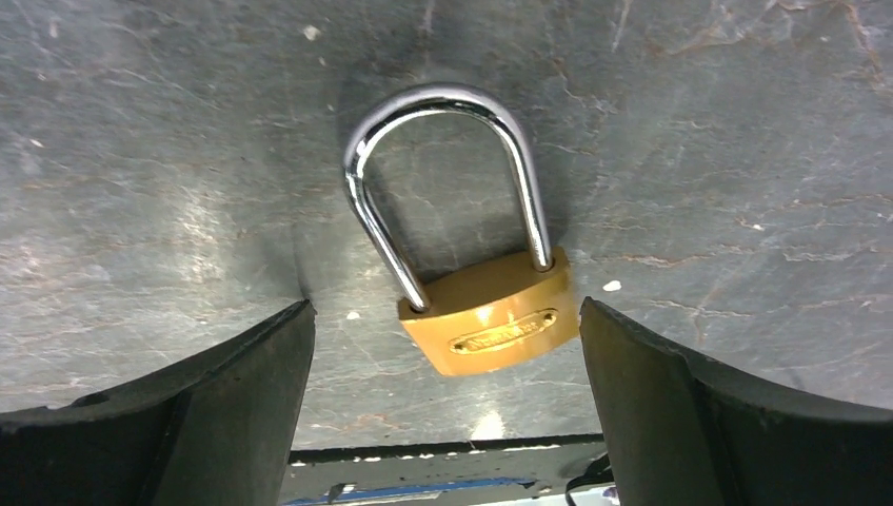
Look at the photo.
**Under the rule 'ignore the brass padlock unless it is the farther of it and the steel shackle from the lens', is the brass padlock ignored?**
no

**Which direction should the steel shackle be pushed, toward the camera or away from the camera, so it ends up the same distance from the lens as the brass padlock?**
away from the camera

